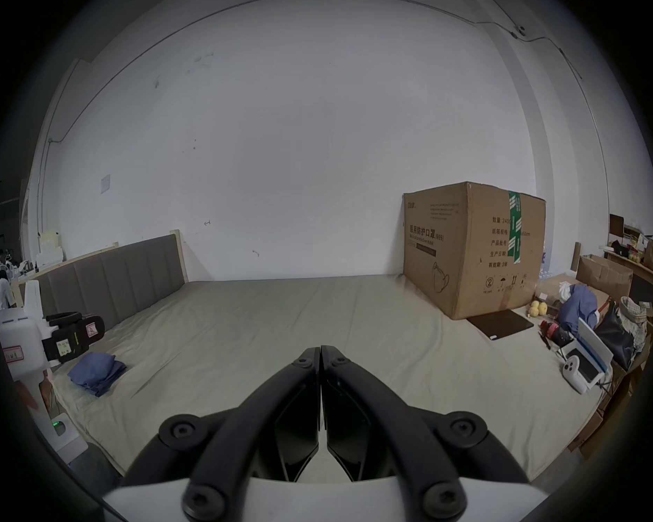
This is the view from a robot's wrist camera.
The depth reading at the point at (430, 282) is 826 mm.
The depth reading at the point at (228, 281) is 1170 mm.
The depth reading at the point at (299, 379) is 72 mm.
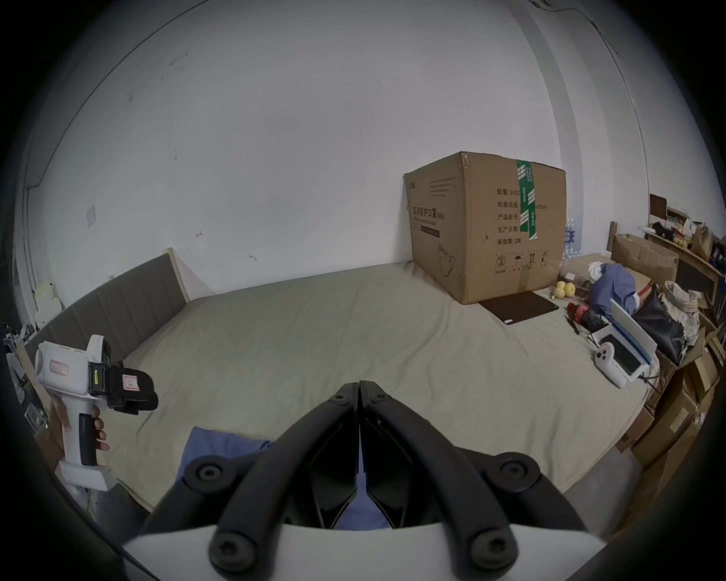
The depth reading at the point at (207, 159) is 871 mm.
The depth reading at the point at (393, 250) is 1217 mm.
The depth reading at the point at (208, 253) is 1093 mm.
